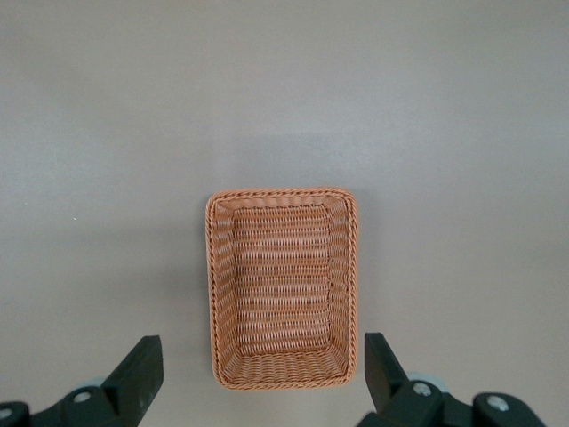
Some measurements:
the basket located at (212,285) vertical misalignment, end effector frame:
10.3 centimeters down
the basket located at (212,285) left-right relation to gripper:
left
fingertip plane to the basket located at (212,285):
39.8 centimeters
